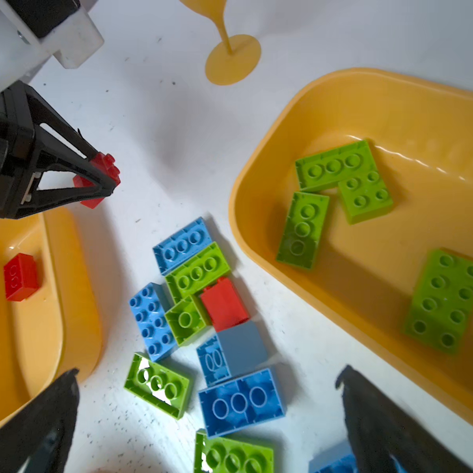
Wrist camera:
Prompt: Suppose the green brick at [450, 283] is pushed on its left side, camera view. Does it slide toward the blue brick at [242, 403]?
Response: no

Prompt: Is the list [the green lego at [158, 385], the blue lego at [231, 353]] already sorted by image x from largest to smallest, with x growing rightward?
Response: no

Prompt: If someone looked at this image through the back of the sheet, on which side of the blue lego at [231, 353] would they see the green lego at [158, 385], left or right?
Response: right

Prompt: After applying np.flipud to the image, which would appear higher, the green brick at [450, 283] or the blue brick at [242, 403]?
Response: the blue brick

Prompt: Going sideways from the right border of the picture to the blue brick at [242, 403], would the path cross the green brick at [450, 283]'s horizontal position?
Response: yes

